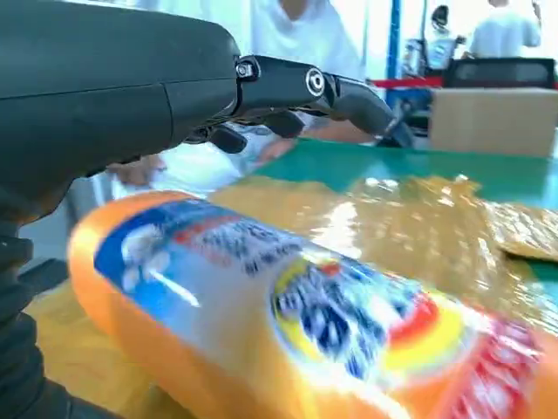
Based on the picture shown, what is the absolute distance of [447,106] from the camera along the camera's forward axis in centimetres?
69.6

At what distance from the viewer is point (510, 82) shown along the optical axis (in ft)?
5.690

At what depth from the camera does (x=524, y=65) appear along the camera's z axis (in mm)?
1698

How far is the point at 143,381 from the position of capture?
0.178m

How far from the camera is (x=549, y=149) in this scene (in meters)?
0.649

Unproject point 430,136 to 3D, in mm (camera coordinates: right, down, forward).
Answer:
(290, -140, 723)

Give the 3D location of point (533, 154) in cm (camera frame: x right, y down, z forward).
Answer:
(44.6, -9.6, 65.7)

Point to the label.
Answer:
[330,306]

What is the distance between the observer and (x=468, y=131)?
27.16 inches

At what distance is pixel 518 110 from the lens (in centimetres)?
65.4

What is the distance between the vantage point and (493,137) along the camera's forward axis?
67.6 cm
